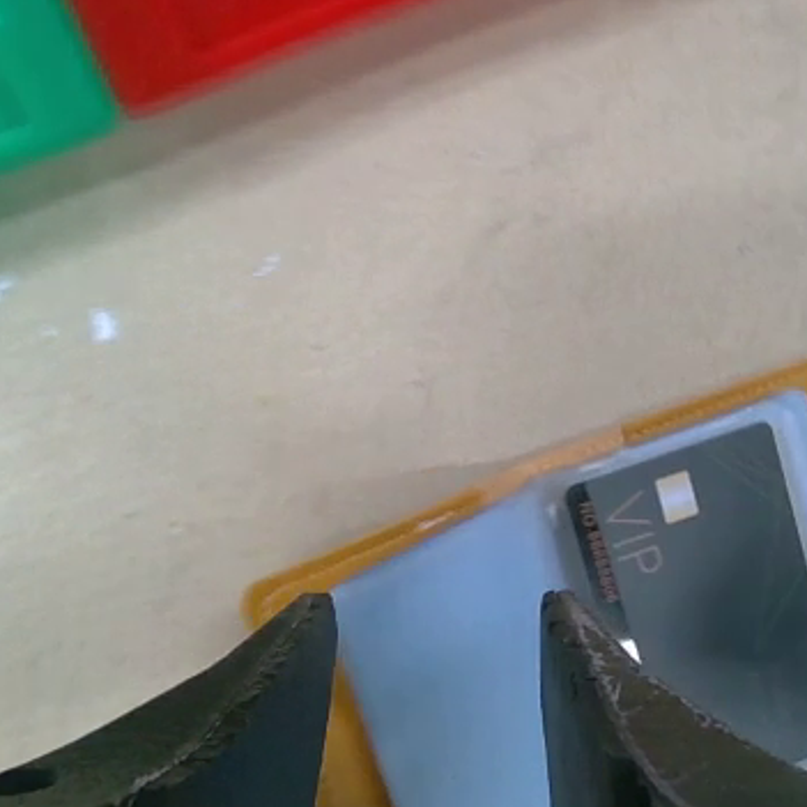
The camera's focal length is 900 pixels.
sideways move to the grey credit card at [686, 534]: 5.6cm right
